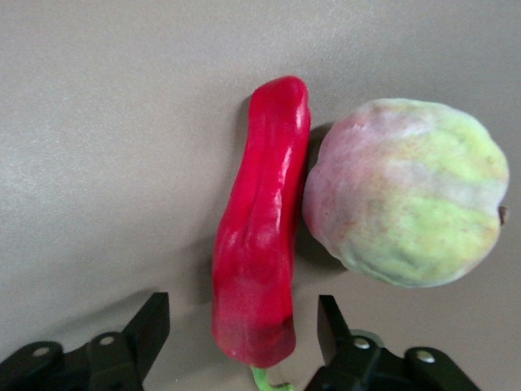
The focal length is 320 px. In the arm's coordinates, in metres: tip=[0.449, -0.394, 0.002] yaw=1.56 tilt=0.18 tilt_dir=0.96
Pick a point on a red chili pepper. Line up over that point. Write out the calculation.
Red chili pepper: pixel (262, 220)
Spot straight below the gripper: (243, 318)
Offset right in the image ≈ 0.006 m
Offset up in the image ≈ 0.059 m
Image right, in the arm's axes = (cos(yaw), sin(yaw)) = (cos(1.56), sin(1.56)) = (0.011, 1.000)
Image up, in the arm's axes = (-sin(yaw), cos(yaw)) = (-1.000, 0.011)
Move = offset right × image right + offset up × image up = 0.006 × (0.011, 1.000) + 0.059 × (-1.000, 0.011) = (-0.059, 0.007) m
New position = tip + move = (0.449, -0.394) + (-0.059, 0.007) = (0.390, -0.387) m
Length of the move = √((-0.059)² + 0.007²) = 0.059 m
Lined up before moving (within 0.02 m)? 0.059 ≥ 0.02, so no
